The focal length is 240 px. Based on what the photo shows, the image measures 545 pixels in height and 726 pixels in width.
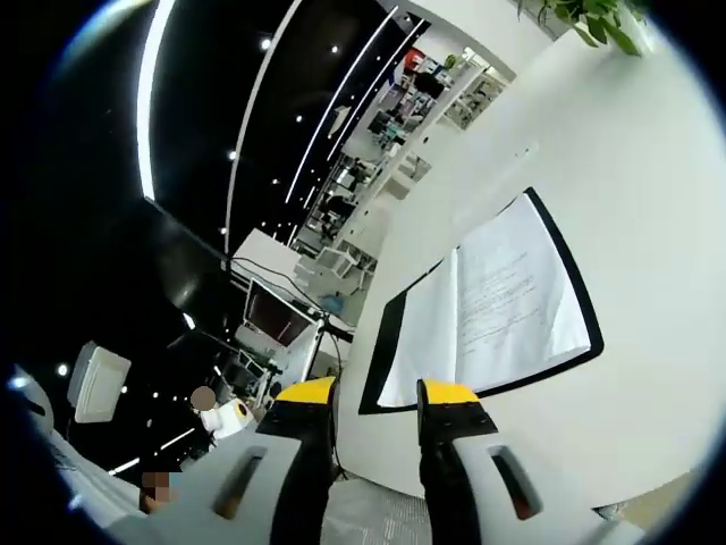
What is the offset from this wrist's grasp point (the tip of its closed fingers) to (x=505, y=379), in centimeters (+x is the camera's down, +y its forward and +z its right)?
(5.3, 9.7, 14.5)

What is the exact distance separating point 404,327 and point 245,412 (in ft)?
1.204

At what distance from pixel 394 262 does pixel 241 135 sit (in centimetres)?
289.6

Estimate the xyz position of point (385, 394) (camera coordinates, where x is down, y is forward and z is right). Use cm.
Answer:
(22.8, 42.8, 2.4)

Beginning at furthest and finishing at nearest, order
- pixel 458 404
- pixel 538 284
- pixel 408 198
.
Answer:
pixel 408 198 → pixel 538 284 → pixel 458 404

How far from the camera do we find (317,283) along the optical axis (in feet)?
13.276

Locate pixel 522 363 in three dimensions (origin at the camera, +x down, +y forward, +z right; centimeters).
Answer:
(9.4, 21.1, 16.2)

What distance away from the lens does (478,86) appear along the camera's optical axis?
103.91 inches

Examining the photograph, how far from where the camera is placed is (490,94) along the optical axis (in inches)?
109.11

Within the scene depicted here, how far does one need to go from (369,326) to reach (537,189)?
0.577 m

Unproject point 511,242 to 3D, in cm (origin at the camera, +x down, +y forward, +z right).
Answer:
(-5.5, 32.9, 21.6)

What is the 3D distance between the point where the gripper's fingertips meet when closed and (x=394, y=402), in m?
0.315

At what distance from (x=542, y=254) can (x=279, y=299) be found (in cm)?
64.5

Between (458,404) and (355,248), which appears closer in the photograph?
(458,404)

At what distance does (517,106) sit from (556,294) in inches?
26.69

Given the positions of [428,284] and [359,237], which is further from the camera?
[359,237]

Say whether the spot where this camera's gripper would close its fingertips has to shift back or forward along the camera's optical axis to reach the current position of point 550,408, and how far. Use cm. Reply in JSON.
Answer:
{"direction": "forward", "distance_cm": 3.2}

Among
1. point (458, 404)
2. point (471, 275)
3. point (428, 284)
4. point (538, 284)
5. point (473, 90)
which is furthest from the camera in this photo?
point (473, 90)

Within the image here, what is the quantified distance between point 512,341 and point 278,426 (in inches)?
10.44

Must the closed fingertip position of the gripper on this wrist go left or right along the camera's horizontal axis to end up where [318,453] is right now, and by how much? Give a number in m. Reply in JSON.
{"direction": "left", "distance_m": 0.021}

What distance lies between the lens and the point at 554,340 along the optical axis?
0.611 ft

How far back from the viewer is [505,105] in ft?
1.923

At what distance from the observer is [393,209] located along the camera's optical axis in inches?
112.50

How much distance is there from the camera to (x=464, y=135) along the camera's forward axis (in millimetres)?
833

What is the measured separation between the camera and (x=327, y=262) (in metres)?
3.599

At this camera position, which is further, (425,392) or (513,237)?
(513,237)

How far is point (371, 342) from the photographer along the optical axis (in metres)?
0.637
